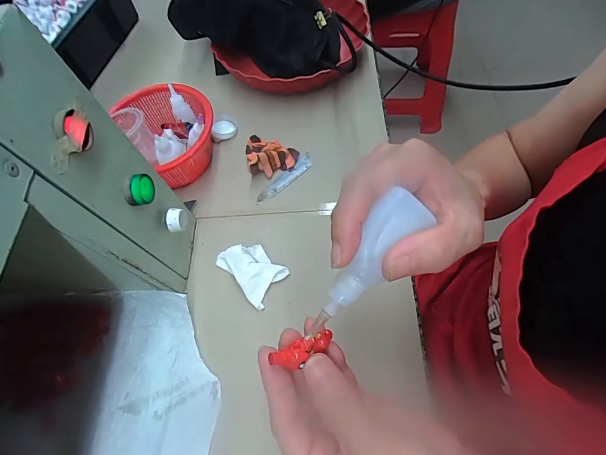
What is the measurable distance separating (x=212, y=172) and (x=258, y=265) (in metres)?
0.170

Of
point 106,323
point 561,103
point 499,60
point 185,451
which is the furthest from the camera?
point 499,60

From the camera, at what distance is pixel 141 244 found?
0.332 meters

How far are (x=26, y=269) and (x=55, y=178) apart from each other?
175 mm

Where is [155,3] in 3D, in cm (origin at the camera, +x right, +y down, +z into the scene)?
(-28.6, -43.7, 67.4)

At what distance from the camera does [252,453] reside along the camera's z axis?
0.341 m

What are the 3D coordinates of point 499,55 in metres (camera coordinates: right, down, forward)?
(0.777, -0.680, 1.372)

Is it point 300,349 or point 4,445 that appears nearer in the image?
point 300,349

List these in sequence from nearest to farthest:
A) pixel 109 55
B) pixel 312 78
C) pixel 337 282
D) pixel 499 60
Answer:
pixel 337 282 → pixel 312 78 → pixel 109 55 → pixel 499 60

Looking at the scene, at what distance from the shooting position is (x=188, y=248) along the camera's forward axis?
0.430 metres

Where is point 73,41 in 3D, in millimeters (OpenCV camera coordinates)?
(-410, -333, 620)

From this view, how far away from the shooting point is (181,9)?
0.505 meters

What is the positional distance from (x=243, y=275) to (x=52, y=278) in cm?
19.7

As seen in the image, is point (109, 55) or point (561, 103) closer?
point (561, 103)

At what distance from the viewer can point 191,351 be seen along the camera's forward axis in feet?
1.230

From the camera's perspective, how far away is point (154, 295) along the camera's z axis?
0.381 meters

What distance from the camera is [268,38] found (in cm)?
53.2

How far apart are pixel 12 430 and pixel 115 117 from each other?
369 millimetres

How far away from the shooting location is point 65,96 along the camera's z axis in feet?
0.800

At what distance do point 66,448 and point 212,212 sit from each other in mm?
292

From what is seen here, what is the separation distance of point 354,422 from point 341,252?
8.8 centimetres

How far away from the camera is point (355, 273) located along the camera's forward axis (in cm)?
17.9

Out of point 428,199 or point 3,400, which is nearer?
point 428,199
